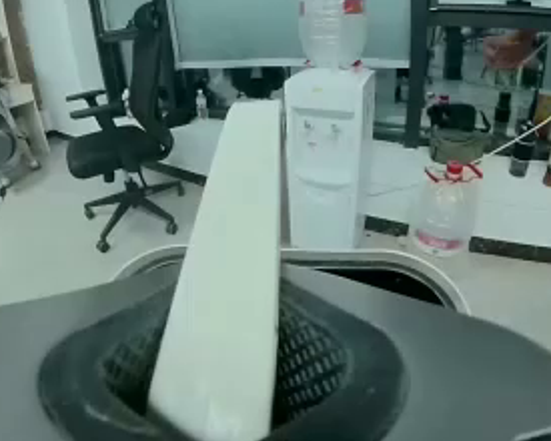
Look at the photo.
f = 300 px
Q: How far away from the viewer does the surface at x=85, y=85 sit? I need it in m. Tell me briefly.
A: From the viewpoint of this photo, the surface at x=85, y=85 is 2.23 m away.
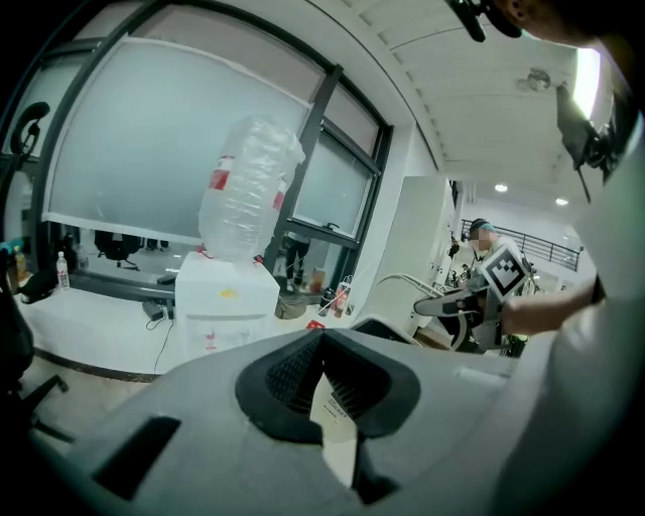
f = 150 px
Q: How far away from the viewer does the surface at x=278, y=326 sit? I need it in m. Tell me briefly.
A: From the viewpoint of this photo, the surface at x=278, y=326 is 0.98 m away.
